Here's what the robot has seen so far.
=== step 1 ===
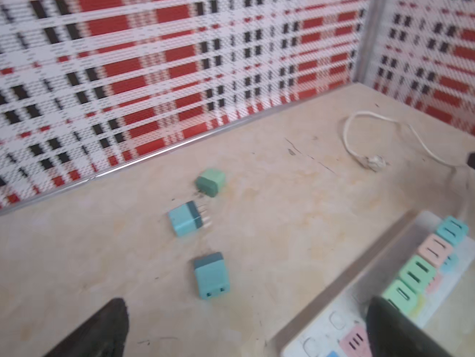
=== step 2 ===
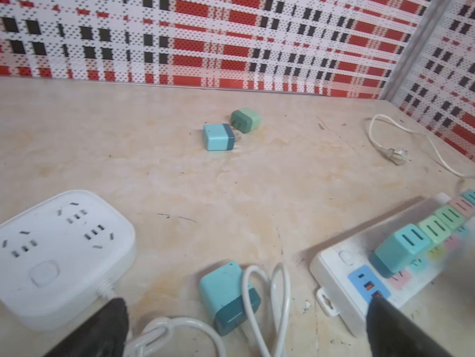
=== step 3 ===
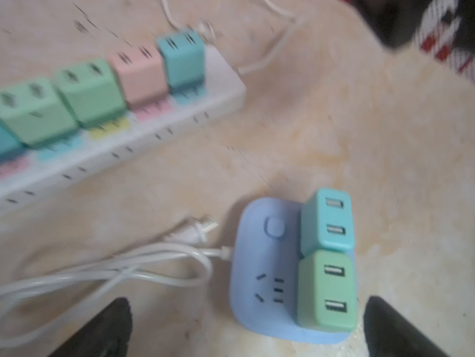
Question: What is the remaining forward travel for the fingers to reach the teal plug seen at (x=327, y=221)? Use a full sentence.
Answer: Ignoring sideways offset, the teal plug seen at (x=327, y=221) is ahead of the fingertips along the approach axis by 7.0 cm.

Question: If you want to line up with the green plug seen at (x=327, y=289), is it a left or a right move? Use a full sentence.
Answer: The lateral correction needed for the green plug seen at (x=327, y=289) is to the right.

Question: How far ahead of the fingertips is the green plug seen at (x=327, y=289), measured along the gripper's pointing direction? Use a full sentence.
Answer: Looking down the gripper's axis, the fingertips are behind the green plug seen at (x=327, y=289) by 3.7 cm.

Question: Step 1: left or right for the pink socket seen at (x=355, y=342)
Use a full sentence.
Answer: To line up with the pink socket seen at (x=355, y=342), the gripper must shift right.

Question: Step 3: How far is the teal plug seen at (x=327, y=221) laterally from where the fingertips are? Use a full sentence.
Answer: The arm's lateral step to align the jaws with the teal plug seen at (x=327, y=221) is 5.5 cm to the right.

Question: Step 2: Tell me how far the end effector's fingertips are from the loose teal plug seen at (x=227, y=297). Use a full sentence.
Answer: Measured from the fingertips, the loose teal plug seen at (x=227, y=297) is 13.0 cm away.

